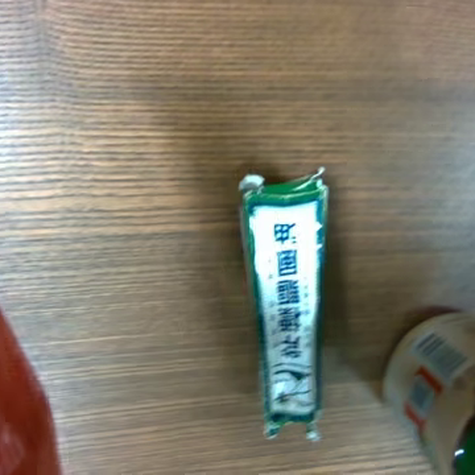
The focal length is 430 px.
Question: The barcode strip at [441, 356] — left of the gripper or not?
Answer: No

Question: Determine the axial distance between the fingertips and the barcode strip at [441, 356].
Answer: 6.8 cm

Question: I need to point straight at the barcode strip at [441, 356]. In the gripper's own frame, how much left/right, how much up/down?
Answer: 7.7 cm right, 5.1 cm down

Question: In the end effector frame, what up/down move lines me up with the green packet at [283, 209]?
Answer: 2.0 cm up

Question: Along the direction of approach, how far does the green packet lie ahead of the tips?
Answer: 5.6 cm

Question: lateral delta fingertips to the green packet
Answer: 0.8 cm right

